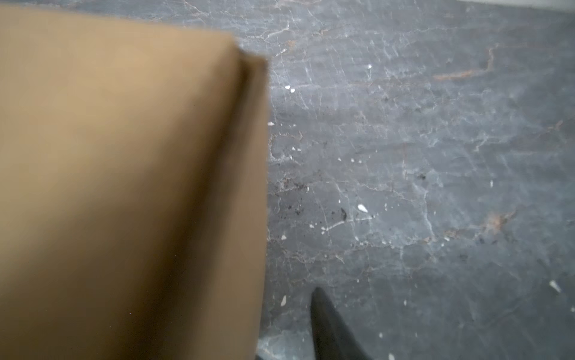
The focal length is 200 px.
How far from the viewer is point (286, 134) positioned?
0.214 m

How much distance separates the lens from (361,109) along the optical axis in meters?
0.229

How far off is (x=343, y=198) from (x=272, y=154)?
80 millimetres

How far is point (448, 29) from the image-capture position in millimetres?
289

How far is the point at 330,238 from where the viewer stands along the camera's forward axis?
0.577 ft

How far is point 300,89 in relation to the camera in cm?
23.7

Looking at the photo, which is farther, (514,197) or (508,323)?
(514,197)

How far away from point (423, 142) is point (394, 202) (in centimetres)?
7.8

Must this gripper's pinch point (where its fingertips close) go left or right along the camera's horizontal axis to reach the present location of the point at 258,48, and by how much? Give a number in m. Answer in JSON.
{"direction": "left", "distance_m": 0.025}

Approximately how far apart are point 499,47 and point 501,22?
2.32 inches

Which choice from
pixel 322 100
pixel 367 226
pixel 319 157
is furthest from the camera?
pixel 322 100

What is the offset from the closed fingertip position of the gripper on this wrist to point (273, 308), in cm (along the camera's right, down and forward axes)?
(-0.3, 4.1, 6.0)

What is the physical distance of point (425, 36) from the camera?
0.921ft

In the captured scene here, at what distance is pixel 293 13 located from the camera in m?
0.290

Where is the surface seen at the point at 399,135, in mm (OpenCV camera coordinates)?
(133, -46, 218)

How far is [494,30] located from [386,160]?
0.284m

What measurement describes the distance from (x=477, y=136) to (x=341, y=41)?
0.193m

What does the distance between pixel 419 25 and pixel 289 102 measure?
23.7 centimetres

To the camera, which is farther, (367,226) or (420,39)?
(420,39)

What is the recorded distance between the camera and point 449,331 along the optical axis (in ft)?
0.503

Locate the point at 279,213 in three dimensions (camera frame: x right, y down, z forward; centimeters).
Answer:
(0.2, 2.8, 18.3)

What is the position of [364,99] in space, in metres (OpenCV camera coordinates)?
(0.103, -0.088, 0.235)

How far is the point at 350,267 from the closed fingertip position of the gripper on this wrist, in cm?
9.6

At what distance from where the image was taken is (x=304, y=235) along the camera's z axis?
0.577 ft

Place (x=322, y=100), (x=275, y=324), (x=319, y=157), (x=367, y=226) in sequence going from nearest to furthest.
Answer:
1. (x=275, y=324)
2. (x=367, y=226)
3. (x=319, y=157)
4. (x=322, y=100)

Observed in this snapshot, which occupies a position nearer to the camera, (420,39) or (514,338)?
(514,338)

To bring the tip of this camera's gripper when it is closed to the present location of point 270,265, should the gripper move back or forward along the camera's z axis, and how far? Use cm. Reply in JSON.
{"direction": "forward", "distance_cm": 7.1}
